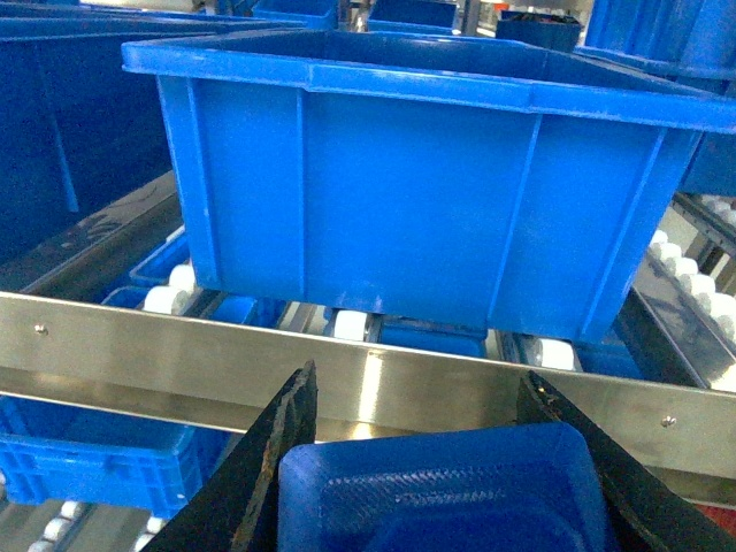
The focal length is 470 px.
Between the spot at (452, 304) and the spot at (46, 458), the one closer to the camera is the spot at (452, 304).
Comparing how far the spot at (551, 294) and the spot at (529, 485) are from the camera, the nearer is the spot at (529, 485).
The distance between the lens and the spot at (654, 516) is 6.1 cm.
The spot at (24, 386) lies at roughly 33.5 cm from the camera.
The spot at (146, 392) lies at roughly 33.2 cm from the camera.
